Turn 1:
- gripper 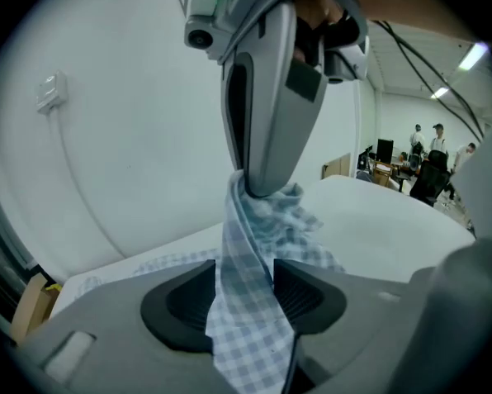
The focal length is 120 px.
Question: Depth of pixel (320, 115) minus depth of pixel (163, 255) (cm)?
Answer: 31.6 cm

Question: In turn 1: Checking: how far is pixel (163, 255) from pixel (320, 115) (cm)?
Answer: 92.4 cm

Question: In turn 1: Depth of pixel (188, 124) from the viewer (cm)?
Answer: 28.4 cm

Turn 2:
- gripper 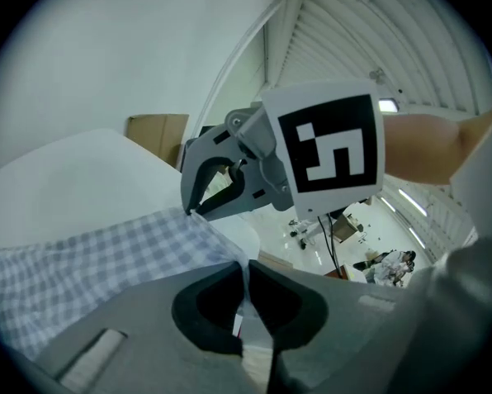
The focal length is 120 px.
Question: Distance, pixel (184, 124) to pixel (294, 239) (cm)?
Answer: 271.9 cm

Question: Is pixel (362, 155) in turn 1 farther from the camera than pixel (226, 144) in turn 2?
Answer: yes

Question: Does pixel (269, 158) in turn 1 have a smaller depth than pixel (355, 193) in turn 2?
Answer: yes

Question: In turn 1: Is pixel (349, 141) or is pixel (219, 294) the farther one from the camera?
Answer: pixel (349, 141)

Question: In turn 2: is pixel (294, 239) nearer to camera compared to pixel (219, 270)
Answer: no

